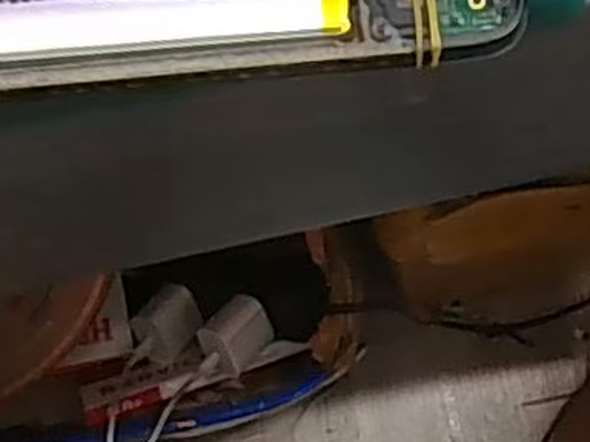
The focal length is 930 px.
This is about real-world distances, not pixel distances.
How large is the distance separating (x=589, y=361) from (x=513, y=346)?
0.236 feet

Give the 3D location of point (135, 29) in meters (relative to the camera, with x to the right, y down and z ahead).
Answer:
(-0.024, -0.030, 0.149)

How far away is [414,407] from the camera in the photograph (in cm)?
85.9

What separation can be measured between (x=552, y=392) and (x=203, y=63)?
30.18 inches

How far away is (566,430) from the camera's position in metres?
0.755

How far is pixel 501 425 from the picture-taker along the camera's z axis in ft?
2.772

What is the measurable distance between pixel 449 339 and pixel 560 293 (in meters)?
0.114

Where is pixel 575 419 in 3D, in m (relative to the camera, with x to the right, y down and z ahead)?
(0.230, 0.164, 0.741)

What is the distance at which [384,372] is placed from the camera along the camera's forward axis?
86.9 centimetres

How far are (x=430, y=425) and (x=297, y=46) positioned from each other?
29.55 inches

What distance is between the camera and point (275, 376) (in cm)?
68.8

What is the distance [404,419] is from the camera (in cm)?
85.8

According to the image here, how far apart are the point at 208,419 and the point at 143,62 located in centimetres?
53.7

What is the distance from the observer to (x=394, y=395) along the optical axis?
86.3 cm

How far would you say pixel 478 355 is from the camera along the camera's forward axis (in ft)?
2.843

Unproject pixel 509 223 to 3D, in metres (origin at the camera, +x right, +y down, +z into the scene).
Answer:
(0.145, 0.002, 0.617)

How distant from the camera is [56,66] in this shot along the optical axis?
0.150 m
